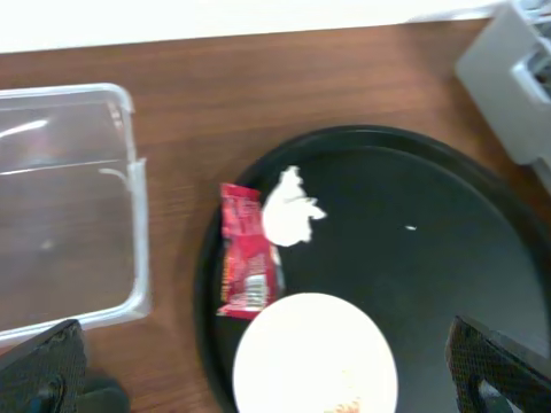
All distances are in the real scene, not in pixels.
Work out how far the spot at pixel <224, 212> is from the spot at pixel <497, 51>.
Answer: Just about 38.4 cm.
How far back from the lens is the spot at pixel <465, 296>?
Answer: 36.4 cm from the camera.
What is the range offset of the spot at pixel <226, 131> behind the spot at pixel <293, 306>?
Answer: Something like 11.6 cm.
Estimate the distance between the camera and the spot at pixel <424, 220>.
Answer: 39.3 cm or so.
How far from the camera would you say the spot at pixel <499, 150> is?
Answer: 45.5 cm or so.
